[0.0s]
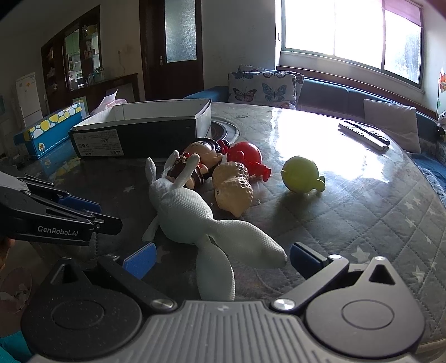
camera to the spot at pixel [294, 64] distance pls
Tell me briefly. The depth of the spot at pixel [294, 64] is 2.03 m.
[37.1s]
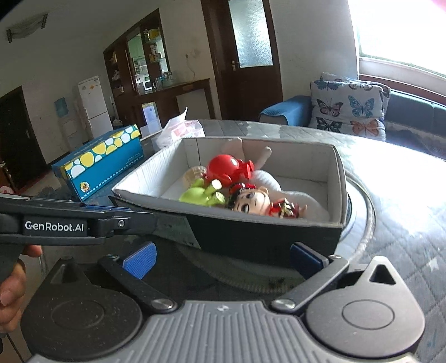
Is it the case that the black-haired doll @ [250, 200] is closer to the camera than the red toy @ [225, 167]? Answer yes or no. Yes.
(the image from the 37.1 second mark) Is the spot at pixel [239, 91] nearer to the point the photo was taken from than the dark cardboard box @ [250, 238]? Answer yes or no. No.
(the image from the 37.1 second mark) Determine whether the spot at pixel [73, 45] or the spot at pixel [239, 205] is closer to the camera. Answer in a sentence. Of the spot at pixel [73, 45] and the spot at pixel [239, 205], the shallower in depth is the spot at pixel [239, 205].
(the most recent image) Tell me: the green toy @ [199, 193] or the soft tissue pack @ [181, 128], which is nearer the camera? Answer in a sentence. Of the green toy @ [199, 193] and the soft tissue pack @ [181, 128], the one in front from the camera's view is the green toy.
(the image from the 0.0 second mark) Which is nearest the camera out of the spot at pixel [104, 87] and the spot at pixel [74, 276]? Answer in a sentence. Out of the spot at pixel [104, 87] and the spot at pixel [74, 276], closest to the camera is the spot at pixel [74, 276].
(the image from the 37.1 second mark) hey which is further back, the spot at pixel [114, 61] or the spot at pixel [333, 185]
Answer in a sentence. Between the spot at pixel [114, 61] and the spot at pixel [333, 185], the object deeper in the scene is the spot at pixel [114, 61].
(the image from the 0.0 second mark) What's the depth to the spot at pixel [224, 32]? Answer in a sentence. As far as I can tell, the spot at pixel [224, 32] is 1.64 m from the camera.
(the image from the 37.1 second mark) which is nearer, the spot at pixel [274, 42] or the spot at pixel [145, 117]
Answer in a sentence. Between the spot at pixel [274, 42] and the spot at pixel [145, 117], the one that comes first in depth is the spot at pixel [274, 42].
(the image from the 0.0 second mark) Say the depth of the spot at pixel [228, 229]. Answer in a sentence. Seen from the camera, the spot at pixel [228, 229] lies at a depth of 0.15 m.
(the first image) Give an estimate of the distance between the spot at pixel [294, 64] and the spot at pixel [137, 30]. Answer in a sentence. Measured in 3D, the distance from the spot at pixel [294, 64] to the spot at pixel [137, 30] is 2.00 m.
